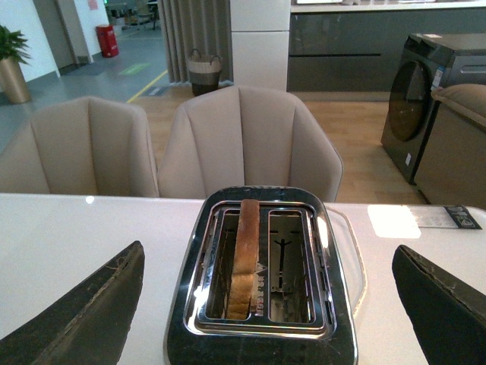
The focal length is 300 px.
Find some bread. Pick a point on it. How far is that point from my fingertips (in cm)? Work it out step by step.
Where the fingertips would meet: at (266, 254), depth ≈ 10.0 cm
Bread: at (247, 245), depth ≈ 26.2 cm
Ahead = object depth - fingertip depth = 26.2 - 10.0 = 16.2 cm
Right of the fingertips ≈ -0.4 cm
Down from the fingertips ≈ 2.9 cm
Distance = sqrt(ahead^2 + right^2 + down^2) = sqrt(16.2^2 + (-0.4)^2 + 2.9^2) = 16.5 cm
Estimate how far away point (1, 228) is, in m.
0.645
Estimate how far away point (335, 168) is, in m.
0.823
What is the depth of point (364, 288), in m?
0.485
